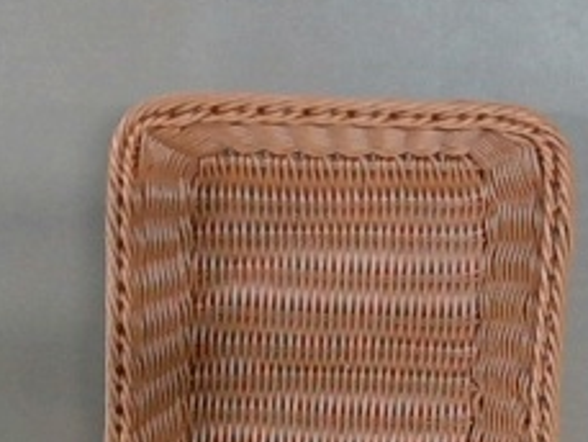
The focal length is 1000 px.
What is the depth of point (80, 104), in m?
0.58
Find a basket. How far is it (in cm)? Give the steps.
Pixel: (127, 420)
Endpoints: (109, 398), (556, 411)
Size in the image = sqrt((556 - 109)^2 + (411 - 398)^2) = 447 px
True size: about 24.2 cm
Distance from the camera = focal length * true size / size in the image = 1000 * 24.2 / 447 = 54.1 cm
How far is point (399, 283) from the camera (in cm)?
58.4
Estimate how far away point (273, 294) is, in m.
0.59
